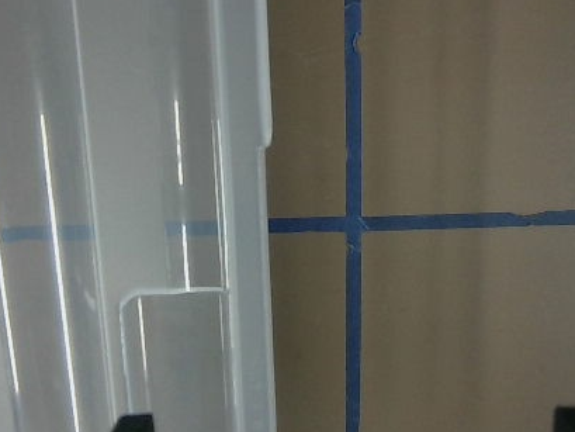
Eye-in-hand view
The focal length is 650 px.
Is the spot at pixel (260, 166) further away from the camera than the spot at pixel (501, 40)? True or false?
false
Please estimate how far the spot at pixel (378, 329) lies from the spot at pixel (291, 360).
roughly 0.062 meters
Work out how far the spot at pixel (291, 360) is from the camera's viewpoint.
roughly 0.443 meters
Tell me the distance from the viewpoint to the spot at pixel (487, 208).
roughly 0.418 meters
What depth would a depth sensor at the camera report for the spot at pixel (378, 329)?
roughly 0.439 meters
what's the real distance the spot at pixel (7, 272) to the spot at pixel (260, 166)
roughly 0.268 meters
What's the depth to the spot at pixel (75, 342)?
roughly 0.434 meters
